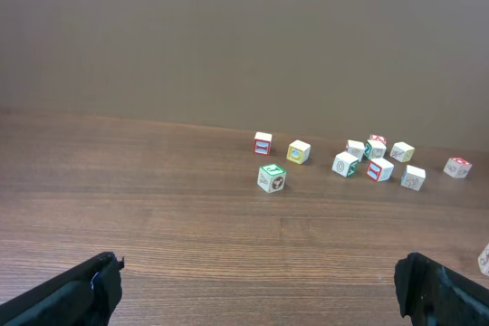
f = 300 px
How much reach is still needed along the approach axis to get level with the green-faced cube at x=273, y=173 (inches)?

~12.0 inches

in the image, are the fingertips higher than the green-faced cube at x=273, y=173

no

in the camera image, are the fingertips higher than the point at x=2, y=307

yes

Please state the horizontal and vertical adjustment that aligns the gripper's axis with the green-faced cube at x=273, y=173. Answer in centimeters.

1.3 centimeters to the right and 12.8 centimeters down

